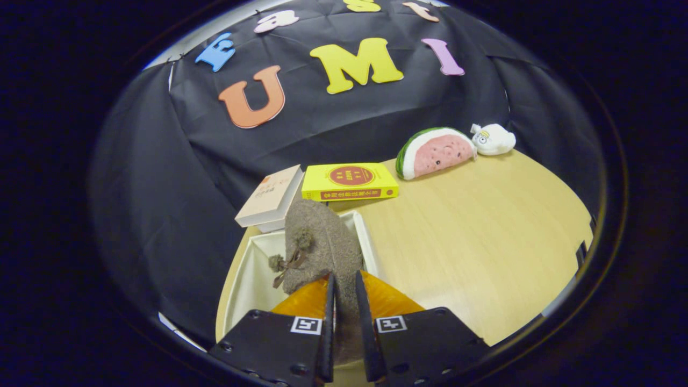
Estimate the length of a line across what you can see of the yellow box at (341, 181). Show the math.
True size ≈ 26.2 cm
Opposite edges: (303, 183), (395, 179)
Size in the image = √((395 - 303)² + (183 - 179)²) = 92 px
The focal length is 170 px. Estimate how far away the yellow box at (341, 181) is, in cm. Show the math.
Distance from the camera = focal length · true size / size in the image = 170 · 26.2 / 92 = 48.4 cm
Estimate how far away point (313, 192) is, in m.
0.440
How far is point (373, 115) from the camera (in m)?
0.676
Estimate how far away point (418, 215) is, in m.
0.405
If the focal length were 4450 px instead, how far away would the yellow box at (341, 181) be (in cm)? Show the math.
Distance from the camera = focal length · true size / size in the image = 4450 · 26.2 / 92 = 1267.3 cm
